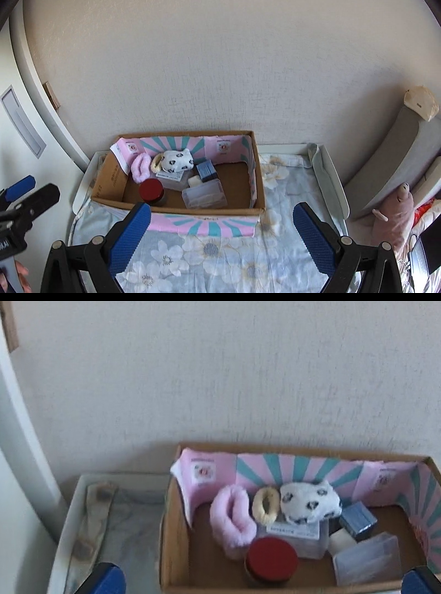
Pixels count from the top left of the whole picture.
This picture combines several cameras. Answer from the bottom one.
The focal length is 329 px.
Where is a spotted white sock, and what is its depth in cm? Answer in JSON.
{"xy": [311, 500], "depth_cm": 38.7}
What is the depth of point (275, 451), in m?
0.37
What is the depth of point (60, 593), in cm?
30.0
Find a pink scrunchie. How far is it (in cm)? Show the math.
Pixel: (231, 518)
Endpoints: (222, 488), (242, 560)
Apparent size = sqrt((242 - 222)**2 + (560 - 488)**2) = 75 px
Actual size ~ 8.6 cm
Distance from the camera = focal length * actual size / apparent size = 329 * 8.6 / 75 = 37.7 cm
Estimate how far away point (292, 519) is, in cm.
38.8
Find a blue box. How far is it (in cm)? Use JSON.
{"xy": [358, 518], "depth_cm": 40.7}
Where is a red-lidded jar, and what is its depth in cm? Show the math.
Pixel: (271, 560)
Endpoints: (247, 551), (294, 574)
Apparent size = sqrt((294 - 247)**2 + (574 - 551)**2) = 52 px
Actual size ~ 5.5 cm
Distance from the camera = focal length * actual size / apparent size = 329 * 5.5 / 52 = 34.8 cm
